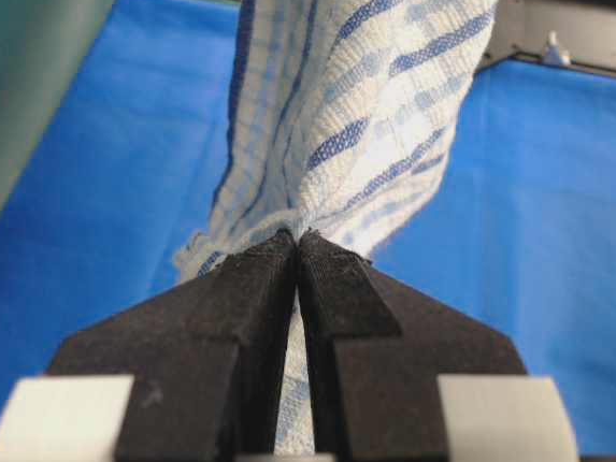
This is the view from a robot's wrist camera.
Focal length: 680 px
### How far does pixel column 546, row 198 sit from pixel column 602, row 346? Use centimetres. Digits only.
16.5

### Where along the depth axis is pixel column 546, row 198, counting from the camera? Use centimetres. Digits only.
68.4

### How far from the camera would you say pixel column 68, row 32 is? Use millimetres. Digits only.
711

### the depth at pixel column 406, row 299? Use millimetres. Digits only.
110

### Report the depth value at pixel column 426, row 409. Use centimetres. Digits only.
8.0

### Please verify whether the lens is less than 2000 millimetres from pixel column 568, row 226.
yes

